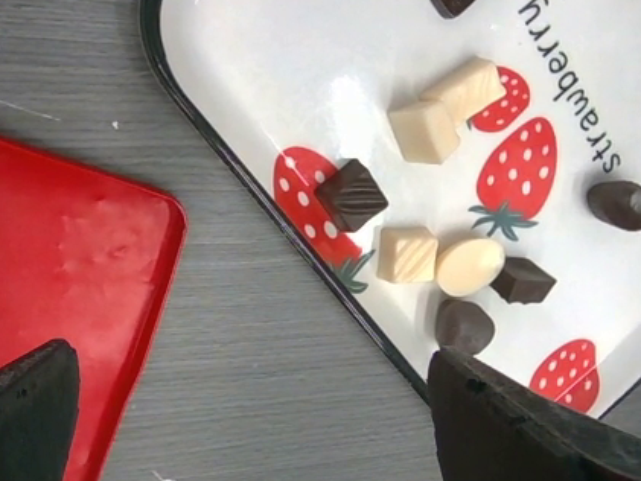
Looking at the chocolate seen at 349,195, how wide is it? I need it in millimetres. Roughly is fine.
I'd estimate 26 millimeters.
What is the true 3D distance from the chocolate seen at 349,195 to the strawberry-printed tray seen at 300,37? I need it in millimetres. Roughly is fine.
That's roughly 74 millimeters.
